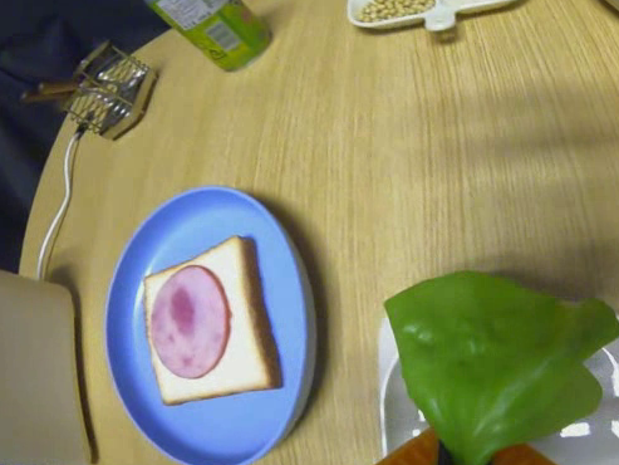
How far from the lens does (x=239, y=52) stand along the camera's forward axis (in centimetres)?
36.6

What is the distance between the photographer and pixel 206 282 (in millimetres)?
260

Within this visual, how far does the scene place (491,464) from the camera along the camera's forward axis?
97mm

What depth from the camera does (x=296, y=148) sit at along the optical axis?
0.30m

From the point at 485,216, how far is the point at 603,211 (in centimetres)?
6.4

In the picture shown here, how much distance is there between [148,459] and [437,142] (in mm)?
373

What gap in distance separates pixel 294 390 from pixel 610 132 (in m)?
0.24

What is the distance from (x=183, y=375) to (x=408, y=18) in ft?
1.09

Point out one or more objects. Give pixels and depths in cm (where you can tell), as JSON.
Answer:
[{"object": "leafy greens", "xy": [492, 361], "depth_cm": 11.8}, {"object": "blue plate", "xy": [210, 431], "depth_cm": 24.9}, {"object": "round ham slice", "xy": [190, 322], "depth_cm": 25.9}, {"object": "toaster", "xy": [18, 361]}, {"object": "bottle", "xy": [201, 6], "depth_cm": 30.3}]

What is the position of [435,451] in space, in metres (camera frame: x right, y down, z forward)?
(0.034, 0.081, 0.110)

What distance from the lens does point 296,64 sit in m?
0.34

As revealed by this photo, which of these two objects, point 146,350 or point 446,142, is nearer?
point 446,142

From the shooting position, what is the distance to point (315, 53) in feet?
1.11

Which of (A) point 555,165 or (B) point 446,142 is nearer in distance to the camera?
(A) point 555,165

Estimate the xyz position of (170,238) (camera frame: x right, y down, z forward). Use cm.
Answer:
(-11.3, 0.3, 31.6)

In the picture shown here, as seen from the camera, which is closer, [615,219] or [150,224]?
[615,219]

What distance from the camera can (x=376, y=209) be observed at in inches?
9.59

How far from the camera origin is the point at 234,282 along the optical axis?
25.1 centimetres
